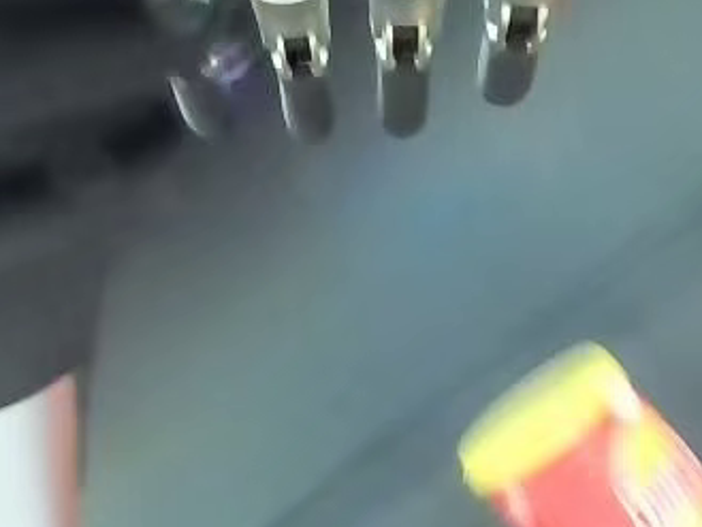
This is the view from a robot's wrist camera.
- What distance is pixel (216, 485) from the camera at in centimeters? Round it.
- 50 centimeters.
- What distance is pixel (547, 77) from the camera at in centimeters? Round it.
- 40 centimeters.
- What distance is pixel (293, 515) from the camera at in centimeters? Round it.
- 48 centimeters.
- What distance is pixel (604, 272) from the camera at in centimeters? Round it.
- 40 centimeters.
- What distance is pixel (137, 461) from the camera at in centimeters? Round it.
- 52 centimeters.
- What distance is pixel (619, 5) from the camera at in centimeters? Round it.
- 38 centimeters.
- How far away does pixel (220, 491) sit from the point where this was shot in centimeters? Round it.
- 50 centimeters.
